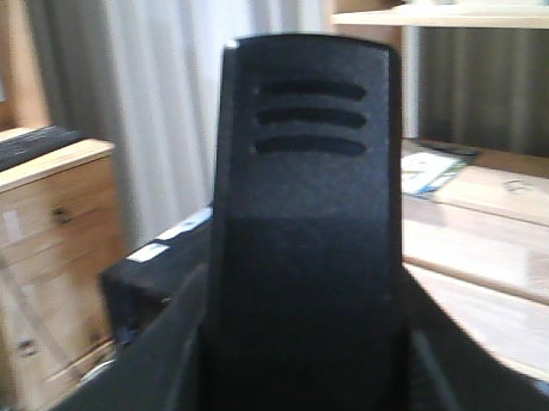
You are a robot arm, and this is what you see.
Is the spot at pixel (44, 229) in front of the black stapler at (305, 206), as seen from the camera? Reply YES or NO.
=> NO
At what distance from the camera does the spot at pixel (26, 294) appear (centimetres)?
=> ~156.3 cm
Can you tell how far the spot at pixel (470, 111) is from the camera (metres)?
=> ~1.404 m
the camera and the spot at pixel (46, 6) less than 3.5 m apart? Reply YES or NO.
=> YES
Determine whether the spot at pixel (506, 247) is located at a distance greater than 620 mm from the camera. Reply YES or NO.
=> YES
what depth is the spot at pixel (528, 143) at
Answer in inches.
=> ~53.0 in
